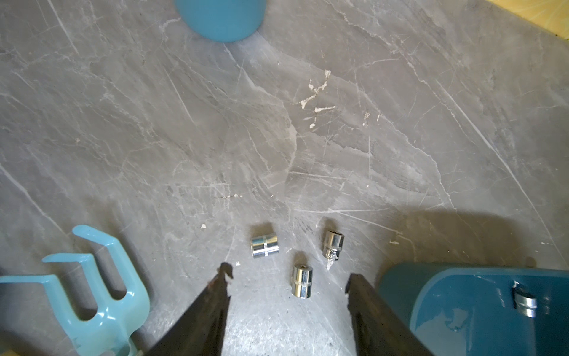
Operator: What's the distance from the claw tips to the light-blue hand fork? Round it. Write numbers in words.
Robot: nineteen centimetres
